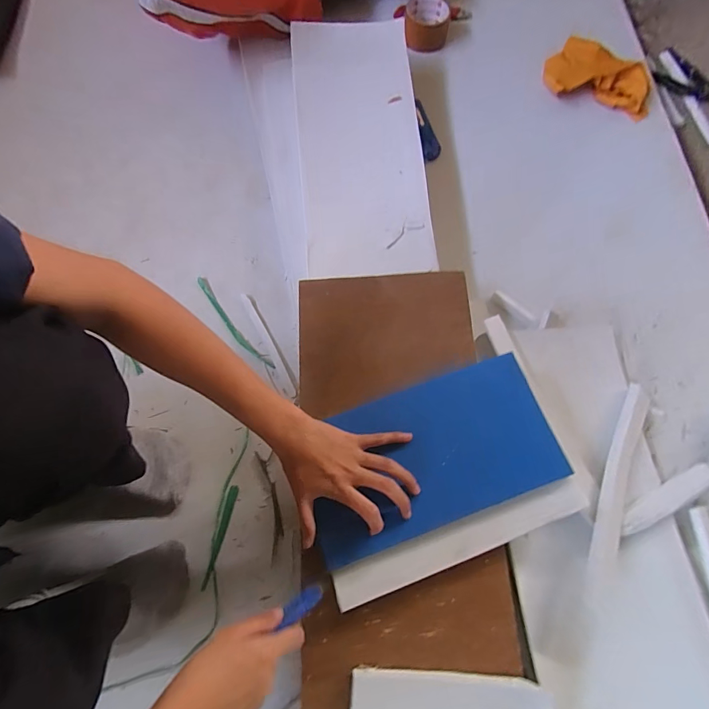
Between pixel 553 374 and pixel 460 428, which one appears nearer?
pixel 460 428

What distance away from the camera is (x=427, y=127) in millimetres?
688

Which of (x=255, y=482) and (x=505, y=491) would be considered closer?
(x=505, y=491)

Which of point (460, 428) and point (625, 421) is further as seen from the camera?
point (625, 421)

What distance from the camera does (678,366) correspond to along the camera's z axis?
558 millimetres

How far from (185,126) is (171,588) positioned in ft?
2.432

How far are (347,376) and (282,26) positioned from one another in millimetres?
636

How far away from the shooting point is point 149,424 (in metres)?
0.530

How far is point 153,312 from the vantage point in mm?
306

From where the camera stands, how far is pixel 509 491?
41.9 cm

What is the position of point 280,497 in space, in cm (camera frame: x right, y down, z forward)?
(-9.6, 18.4, 50.0)

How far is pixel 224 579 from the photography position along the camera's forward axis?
1.522 ft

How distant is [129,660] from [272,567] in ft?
0.600

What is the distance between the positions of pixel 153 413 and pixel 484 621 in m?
0.477

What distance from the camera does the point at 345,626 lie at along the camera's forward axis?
0.408m

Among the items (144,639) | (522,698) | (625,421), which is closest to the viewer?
(522,698)

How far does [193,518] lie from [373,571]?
0.243m

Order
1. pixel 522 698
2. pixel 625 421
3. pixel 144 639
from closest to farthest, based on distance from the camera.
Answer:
pixel 522 698 < pixel 144 639 < pixel 625 421

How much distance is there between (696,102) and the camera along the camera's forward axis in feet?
2.660

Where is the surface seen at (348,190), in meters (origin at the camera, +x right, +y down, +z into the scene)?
(-0.009, -0.257, 0.608)

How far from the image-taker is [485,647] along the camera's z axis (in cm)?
39.5

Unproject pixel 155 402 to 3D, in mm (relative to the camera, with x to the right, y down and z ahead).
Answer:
(-278, 67, 542)

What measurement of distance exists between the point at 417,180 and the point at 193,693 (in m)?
0.631
